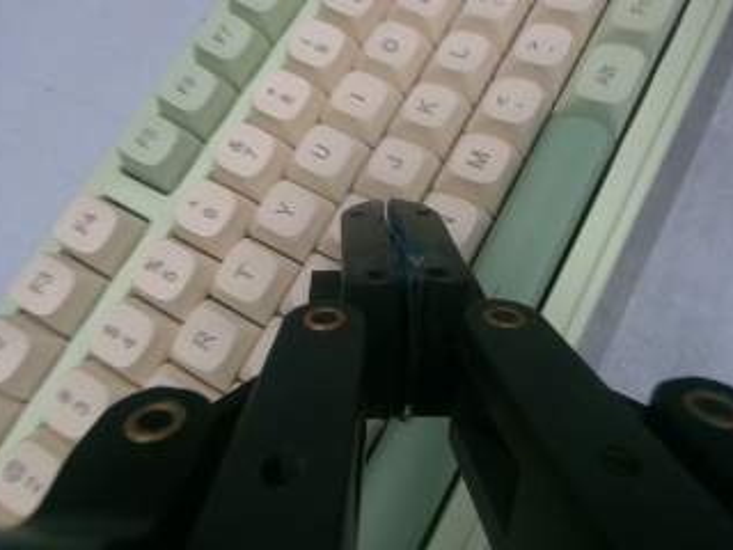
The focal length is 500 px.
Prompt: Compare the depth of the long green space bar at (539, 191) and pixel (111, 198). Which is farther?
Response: Pixel (111, 198).

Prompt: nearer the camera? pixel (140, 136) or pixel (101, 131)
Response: Pixel (140, 136).

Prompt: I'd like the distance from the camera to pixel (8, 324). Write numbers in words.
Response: Five inches.

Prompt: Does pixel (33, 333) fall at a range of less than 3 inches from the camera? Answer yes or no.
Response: No.

